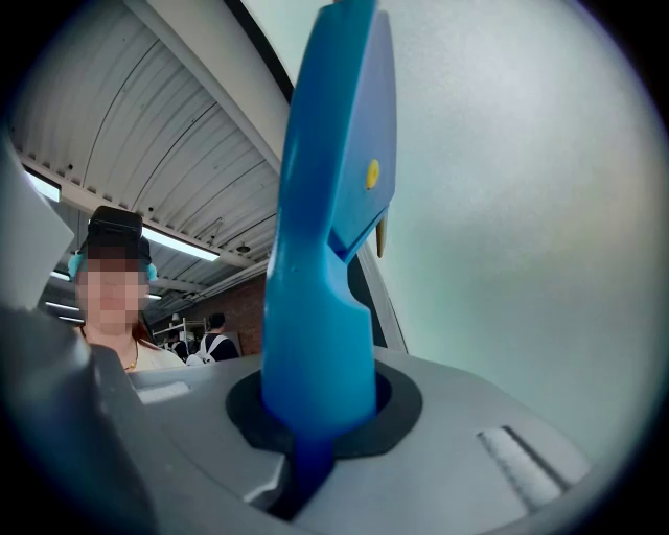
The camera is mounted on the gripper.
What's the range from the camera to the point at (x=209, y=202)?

Around 156.3 centimeters.

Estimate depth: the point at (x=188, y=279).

Estimated at 296.0 centimeters.

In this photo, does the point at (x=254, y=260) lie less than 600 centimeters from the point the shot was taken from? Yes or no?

yes

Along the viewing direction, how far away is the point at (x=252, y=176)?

That's 150.7 centimeters.

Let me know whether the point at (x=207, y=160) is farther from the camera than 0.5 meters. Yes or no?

yes

